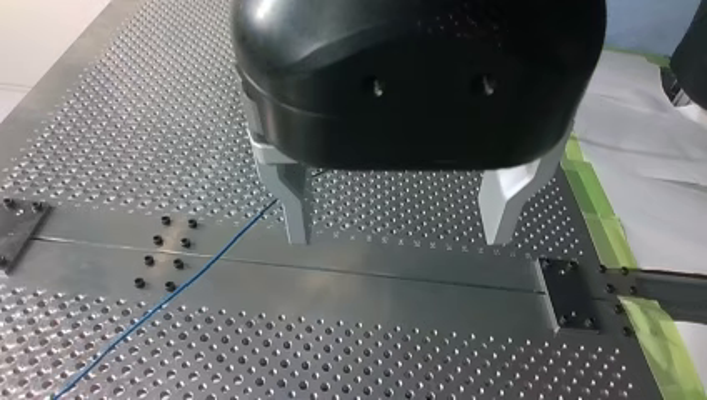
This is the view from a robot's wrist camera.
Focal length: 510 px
Of the two, the point at x=77, y=370 and the point at x=194, y=75, which is closest to the camera? the point at x=77, y=370
distance from camera to the point at x=509, y=287? 588mm
I'd like the distance from the camera to the point at x=180, y=369. 466mm
distance from camera to the point at x=607, y=50? 1104mm
Work out how far the point at x=64, y=159 is from the camera's viewpoint. 638mm
